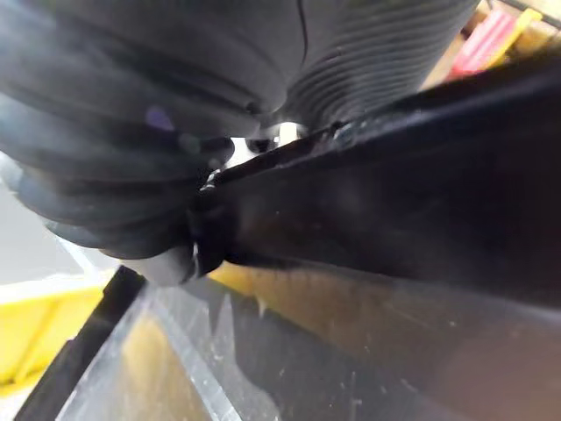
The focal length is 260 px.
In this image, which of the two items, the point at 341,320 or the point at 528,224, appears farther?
the point at 341,320

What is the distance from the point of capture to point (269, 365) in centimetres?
7.6

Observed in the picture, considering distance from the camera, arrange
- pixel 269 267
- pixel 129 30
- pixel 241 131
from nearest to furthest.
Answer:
pixel 129 30 < pixel 241 131 < pixel 269 267

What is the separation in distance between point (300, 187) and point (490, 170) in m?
0.035

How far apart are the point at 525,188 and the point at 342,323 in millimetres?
46

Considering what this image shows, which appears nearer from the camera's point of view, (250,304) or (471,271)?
(471,271)

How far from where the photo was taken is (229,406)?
3.23 inches

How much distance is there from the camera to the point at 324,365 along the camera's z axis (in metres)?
0.066

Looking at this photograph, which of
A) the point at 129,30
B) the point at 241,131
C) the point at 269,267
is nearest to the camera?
the point at 129,30

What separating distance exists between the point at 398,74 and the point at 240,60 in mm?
64

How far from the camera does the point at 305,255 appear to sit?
7.3cm

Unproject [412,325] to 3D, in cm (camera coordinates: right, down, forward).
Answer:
(2.9, 2.2, 5.5)

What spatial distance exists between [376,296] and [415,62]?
0.074m

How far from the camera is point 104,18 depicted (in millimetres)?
36

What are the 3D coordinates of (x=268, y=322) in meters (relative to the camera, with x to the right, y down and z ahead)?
(-0.001, 0.031, 0.081)

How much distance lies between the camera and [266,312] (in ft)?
0.271

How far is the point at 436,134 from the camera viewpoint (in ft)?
0.139

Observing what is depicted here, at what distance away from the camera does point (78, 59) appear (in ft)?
0.123

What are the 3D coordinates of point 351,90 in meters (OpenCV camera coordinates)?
(0.027, -0.044, 0.089)

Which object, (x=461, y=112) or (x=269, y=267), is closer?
(x=461, y=112)

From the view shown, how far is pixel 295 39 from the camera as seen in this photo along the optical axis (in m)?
0.053

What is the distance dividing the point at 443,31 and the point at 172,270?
4.25 inches

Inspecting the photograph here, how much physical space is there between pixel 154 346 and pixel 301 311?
0.080m
